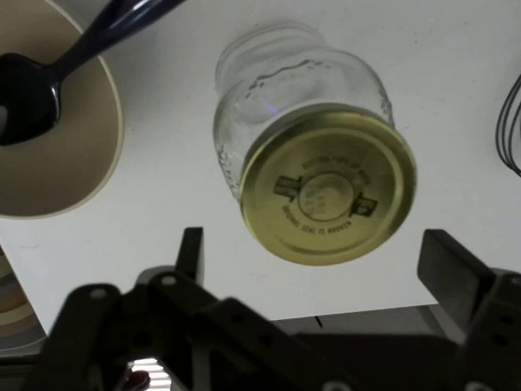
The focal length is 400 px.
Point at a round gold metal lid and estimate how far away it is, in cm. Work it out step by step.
Location: (327, 190)
Endpoints: (244, 169), (411, 202)
Apparent span = √((411 − 244)² + (202 − 169)²) = 170 px
Actual span ≈ 6.3 cm
Distance = focal length × actual span ÷ apparent span = 400 × 6.3 ÷ 170 = 14.8 cm
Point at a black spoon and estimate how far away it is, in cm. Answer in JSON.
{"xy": [16, 86], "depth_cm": 25.1}
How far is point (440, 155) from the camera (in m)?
0.330
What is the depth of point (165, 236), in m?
0.359
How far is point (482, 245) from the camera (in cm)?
38.1
